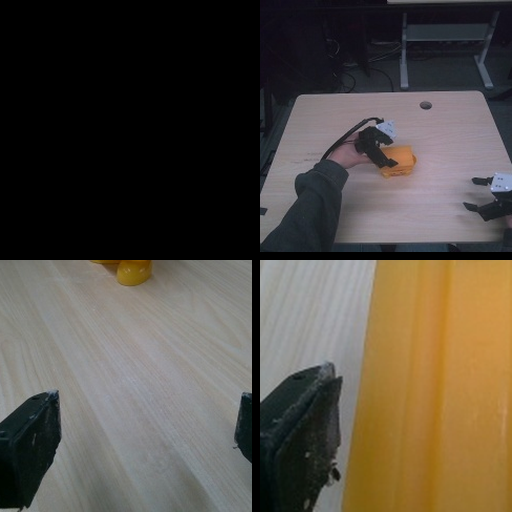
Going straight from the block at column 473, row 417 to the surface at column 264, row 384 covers 144 mm.
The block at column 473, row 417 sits 107 mm from the camera.
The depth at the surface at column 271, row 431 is 70 mm.
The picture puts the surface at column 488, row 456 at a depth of 104 mm.
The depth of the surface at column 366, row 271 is 228 mm.
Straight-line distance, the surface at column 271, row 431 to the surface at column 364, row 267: 177 mm.
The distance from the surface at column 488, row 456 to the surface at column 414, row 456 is 21 mm.
